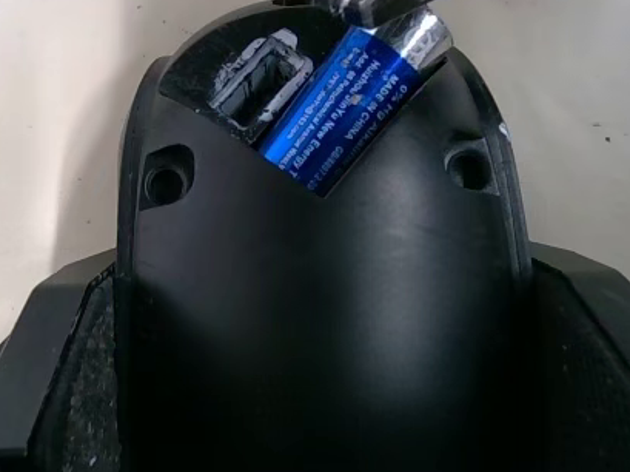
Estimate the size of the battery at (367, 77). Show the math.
Actual span ≈ 3.1 cm
Edges: (287, 170), (427, 10)
Span in pixels = √((427 − 287)² + (170 − 10)²) = 213 px
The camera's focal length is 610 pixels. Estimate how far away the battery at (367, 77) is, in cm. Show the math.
Distance = focal length × actual span / span in pixels = 610 × 3.1 / 213 = 8.9 cm
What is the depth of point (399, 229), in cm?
7.9
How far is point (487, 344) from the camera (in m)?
0.077
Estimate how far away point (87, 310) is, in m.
0.072
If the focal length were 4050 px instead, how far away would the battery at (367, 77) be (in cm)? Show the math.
Distance = focal length × actual span / span in pixels = 4050 × 3.1 / 213 = 58.9 cm
